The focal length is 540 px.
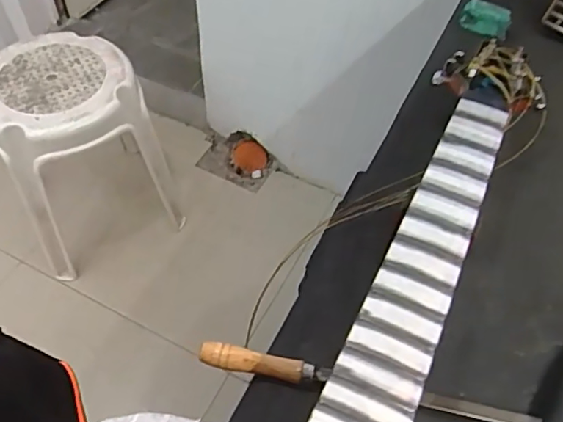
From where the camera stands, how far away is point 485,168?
43.7 centimetres

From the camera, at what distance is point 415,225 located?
397 mm

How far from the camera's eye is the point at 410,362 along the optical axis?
33.3 cm

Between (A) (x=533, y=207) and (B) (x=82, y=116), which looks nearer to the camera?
(A) (x=533, y=207)

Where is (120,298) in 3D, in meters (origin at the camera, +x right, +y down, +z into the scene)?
(-0.396, 0.214, 1.327)

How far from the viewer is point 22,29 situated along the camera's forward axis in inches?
69.56

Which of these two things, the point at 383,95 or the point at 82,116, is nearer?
the point at 82,116

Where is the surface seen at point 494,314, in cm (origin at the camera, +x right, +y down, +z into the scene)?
(19.3, 9.4, 49.0)

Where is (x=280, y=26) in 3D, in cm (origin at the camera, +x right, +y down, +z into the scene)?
(-0.3, -42.6, 125.7)

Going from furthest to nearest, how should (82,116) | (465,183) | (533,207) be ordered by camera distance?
1. (82,116)
2. (533,207)
3. (465,183)

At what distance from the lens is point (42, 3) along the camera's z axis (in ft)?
5.616

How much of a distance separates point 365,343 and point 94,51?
1.053 m

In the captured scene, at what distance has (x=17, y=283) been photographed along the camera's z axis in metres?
1.331

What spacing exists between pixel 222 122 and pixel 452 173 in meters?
1.180

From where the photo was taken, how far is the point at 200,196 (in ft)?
5.058

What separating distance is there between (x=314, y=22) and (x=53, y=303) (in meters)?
0.901

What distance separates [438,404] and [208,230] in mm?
1114

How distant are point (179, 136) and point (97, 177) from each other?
12.04 inches

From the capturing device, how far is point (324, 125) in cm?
141.6

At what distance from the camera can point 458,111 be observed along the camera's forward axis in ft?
1.564

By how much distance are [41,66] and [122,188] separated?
18.76 inches

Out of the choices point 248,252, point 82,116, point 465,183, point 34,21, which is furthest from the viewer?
point 34,21

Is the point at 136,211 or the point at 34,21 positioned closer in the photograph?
the point at 136,211
